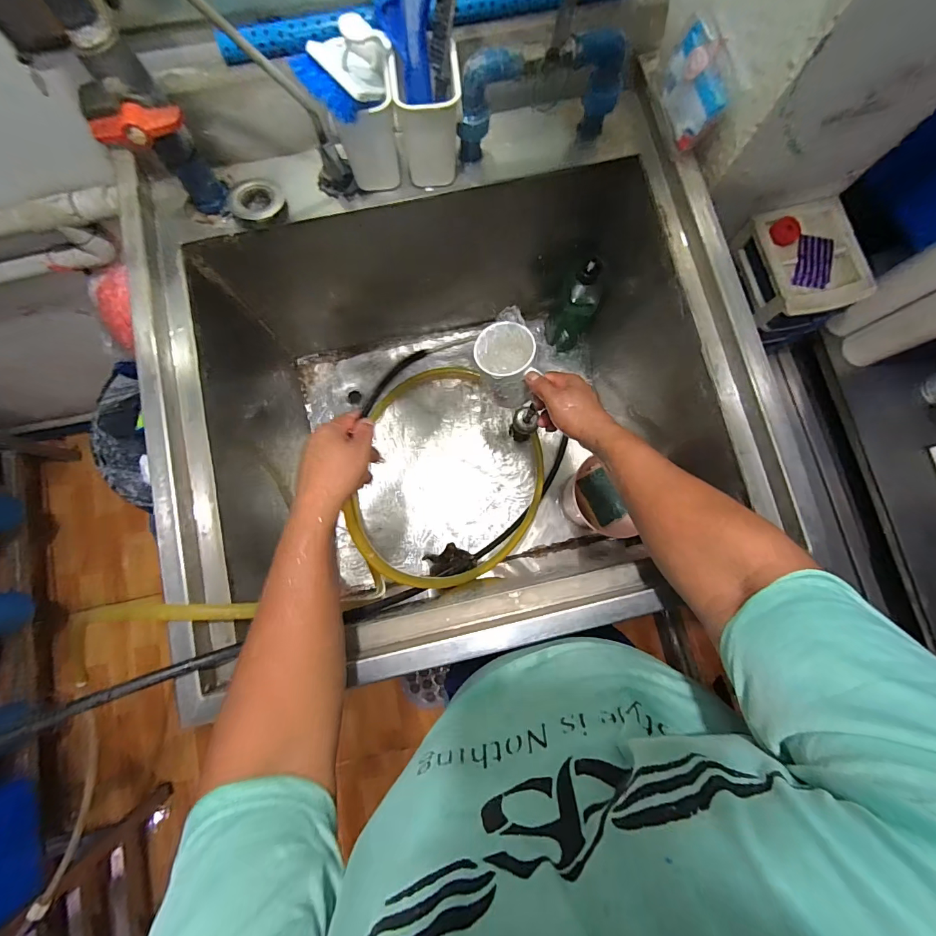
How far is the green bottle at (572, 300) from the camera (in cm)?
77.0
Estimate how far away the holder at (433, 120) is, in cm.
48.2
